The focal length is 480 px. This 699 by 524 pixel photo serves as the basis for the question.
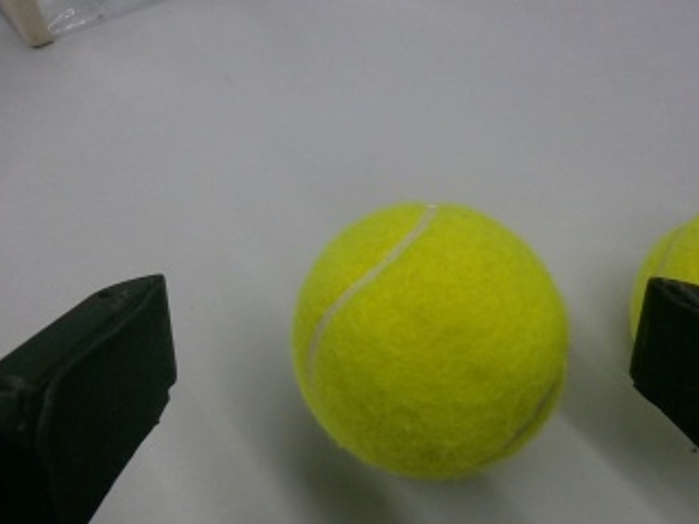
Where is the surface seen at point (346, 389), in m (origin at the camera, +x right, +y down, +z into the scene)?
(-0.001, 0.025, 0.094)

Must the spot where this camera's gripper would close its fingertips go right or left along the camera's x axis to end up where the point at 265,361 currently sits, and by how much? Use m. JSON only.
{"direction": "left", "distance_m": 0.038}

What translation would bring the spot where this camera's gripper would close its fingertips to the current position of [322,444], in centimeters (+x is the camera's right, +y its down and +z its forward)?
(-2.0, 4.7, 2.7)

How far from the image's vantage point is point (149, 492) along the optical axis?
0.13 meters

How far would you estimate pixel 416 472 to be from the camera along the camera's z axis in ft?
0.32

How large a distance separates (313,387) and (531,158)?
0.14 metres

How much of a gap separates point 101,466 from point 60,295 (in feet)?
0.40

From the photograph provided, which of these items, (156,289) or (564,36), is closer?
(156,289)

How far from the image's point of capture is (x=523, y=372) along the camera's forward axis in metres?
0.09

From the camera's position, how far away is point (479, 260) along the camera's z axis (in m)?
0.09

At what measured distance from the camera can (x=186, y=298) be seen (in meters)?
0.16

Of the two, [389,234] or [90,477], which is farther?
[389,234]

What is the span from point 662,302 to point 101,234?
173 mm

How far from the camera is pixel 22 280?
165 mm

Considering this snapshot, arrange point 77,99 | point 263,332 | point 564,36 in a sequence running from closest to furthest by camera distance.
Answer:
1. point 263,332
2. point 77,99
3. point 564,36

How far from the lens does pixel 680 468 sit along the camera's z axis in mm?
135

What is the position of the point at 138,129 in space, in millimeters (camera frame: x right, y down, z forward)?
(-88, -55, 201)

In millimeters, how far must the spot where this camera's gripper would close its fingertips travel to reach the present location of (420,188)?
83

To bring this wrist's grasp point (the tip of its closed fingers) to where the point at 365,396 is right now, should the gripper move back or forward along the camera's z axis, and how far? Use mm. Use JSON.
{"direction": "back", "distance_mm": 20}

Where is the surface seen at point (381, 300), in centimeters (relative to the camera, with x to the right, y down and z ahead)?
(0.6, 0.7, 9.2)

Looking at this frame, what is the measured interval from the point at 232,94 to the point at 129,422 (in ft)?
0.57

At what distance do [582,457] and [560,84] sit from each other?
0.16 meters

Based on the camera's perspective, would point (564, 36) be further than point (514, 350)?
Yes

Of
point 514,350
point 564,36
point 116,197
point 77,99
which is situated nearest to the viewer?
point 514,350

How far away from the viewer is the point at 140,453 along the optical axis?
13.8 cm

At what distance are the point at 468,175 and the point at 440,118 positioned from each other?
33 millimetres

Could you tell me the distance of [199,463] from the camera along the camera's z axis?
136 millimetres
